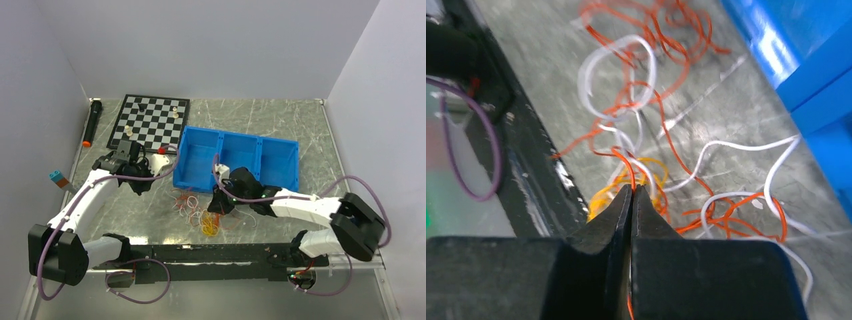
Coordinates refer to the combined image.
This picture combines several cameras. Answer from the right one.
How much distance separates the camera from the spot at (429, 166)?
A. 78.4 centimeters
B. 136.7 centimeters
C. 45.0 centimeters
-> C. 45.0 centimeters
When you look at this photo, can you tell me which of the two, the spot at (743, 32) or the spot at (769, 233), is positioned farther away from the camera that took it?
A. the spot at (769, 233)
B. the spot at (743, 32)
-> A. the spot at (769, 233)
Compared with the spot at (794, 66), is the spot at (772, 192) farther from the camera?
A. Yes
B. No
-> A. Yes
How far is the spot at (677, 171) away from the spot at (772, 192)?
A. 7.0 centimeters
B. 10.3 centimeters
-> A. 7.0 centimeters
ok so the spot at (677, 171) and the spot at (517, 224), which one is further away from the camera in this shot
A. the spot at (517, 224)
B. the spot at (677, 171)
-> A. the spot at (517, 224)
